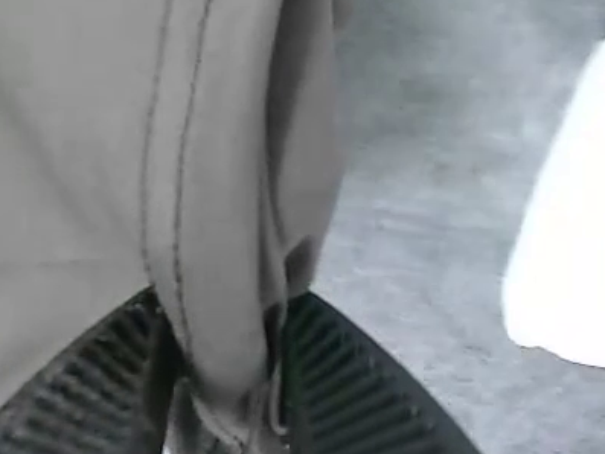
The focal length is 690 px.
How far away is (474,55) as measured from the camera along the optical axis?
0.177 m

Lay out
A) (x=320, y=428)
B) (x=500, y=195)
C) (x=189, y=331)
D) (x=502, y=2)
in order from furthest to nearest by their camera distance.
(x=500, y=195)
(x=502, y=2)
(x=189, y=331)
(x=320, y=428)

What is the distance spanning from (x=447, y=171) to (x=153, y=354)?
0.111 m

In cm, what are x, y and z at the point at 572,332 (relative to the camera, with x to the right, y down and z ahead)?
(7.1, 2.8, 18.8)

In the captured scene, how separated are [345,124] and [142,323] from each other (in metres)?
0.092

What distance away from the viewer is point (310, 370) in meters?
0.108

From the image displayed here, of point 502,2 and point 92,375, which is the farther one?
point 502,2

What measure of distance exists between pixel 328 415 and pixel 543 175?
4.62 inches

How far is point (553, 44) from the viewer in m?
0.176

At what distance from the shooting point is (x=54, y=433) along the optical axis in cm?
9.0

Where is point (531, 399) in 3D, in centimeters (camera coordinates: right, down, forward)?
(7.3, 5.5, 22.7)

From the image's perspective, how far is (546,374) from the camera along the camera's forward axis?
0.730 feet

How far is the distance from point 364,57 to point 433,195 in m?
0.044

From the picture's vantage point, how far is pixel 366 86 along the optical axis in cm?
18.1

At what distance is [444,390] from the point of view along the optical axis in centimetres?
22.6

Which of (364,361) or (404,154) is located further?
(404,154)

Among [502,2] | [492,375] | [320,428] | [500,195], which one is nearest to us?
[320,428]

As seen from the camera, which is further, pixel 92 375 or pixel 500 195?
pixel 500 195

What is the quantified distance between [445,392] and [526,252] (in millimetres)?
60

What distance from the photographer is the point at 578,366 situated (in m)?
0.221

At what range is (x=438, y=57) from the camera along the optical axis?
178 mm

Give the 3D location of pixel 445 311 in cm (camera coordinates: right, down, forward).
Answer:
(4.3, 2.5, 21.2)

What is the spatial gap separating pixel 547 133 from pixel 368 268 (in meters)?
0.062
